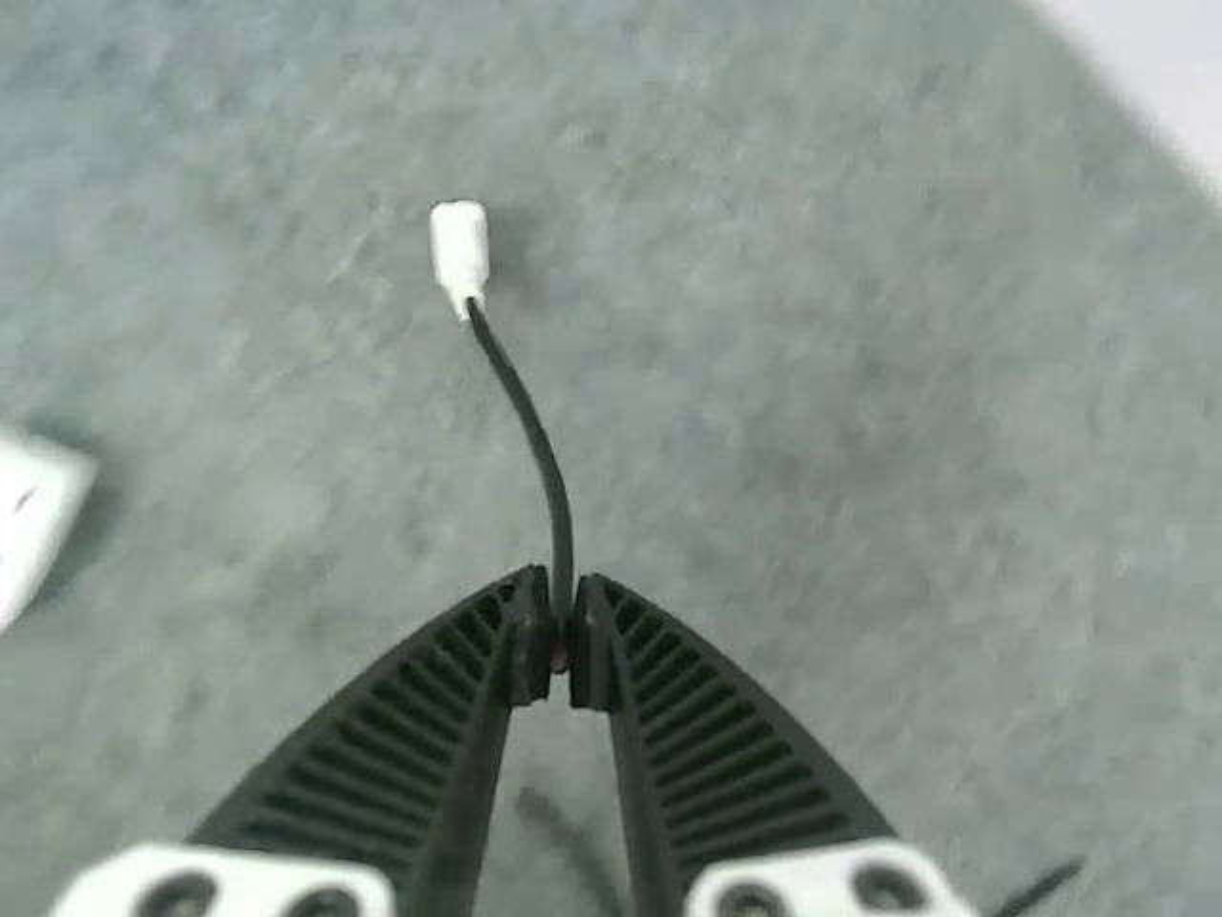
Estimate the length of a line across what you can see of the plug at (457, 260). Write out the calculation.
Real size ≈ 1.6 cm
Endpoints: (432, 262), (488, 259)
Size in pixels = √((488 - 432)² + (262 - 259)²) = 56 px
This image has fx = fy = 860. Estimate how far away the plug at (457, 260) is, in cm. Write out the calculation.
Depth = focal length × real size / size in pixels = 860 × 1.6 / 56 = 24.6 cm
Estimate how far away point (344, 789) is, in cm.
8.5
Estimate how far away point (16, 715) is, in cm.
24.0
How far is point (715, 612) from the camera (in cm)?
29.9
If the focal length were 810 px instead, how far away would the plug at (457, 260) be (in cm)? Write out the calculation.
Depth = focal length × real size / size in pixels = 810 × 1.6 / 56 = 23.1 cm
